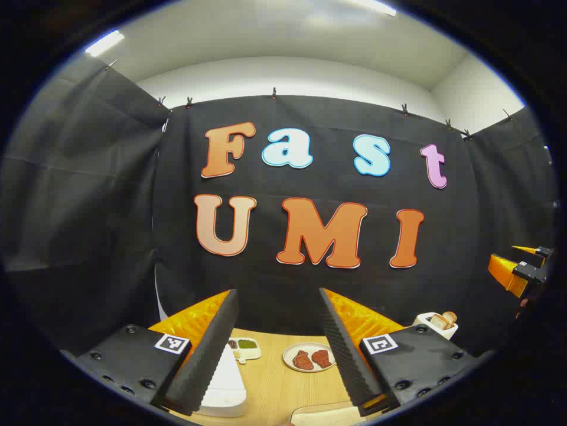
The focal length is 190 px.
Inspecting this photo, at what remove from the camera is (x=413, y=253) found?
0.641m

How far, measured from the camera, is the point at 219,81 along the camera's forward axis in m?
0.968

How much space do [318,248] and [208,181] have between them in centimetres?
63.1

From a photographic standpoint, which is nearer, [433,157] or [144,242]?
[433,157]

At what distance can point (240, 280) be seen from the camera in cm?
79.8

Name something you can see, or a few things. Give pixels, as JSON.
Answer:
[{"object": "wooden table", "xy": [276, 384]}, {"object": "rice cooker", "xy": [222, 384]}]

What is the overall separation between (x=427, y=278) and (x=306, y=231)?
23.89 inches

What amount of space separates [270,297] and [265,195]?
515 millimetres

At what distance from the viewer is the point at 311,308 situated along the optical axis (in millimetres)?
716

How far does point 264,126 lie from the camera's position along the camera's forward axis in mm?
876

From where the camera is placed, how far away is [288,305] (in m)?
0.742

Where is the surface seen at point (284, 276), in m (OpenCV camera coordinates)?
(0.008, 0.303, 0.761)

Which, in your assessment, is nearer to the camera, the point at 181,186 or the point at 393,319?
the point at 393,319

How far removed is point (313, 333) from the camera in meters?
0.696

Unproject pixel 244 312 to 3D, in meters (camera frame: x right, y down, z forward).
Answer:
(-0.185, 0.540, 0.780)

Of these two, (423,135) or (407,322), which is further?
(423,135)

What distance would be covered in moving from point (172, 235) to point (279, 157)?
72.4cm

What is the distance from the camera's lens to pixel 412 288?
61.0 cm
